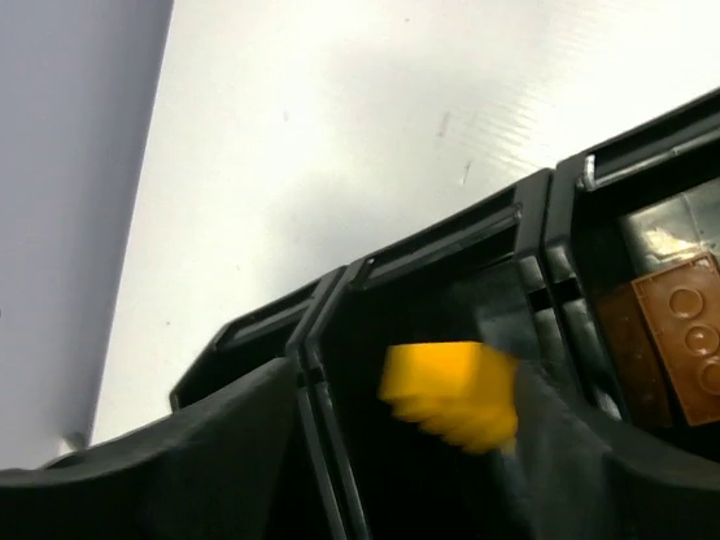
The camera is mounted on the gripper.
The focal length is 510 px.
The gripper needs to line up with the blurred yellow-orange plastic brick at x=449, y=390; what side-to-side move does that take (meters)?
right by 0.018
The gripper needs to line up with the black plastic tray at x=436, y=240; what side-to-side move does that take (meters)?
right by 0.012
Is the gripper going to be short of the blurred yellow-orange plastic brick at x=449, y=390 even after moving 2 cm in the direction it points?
yes
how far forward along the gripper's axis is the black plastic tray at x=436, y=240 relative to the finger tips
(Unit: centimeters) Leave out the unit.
9.6
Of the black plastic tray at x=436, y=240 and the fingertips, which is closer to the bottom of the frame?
the fingertips
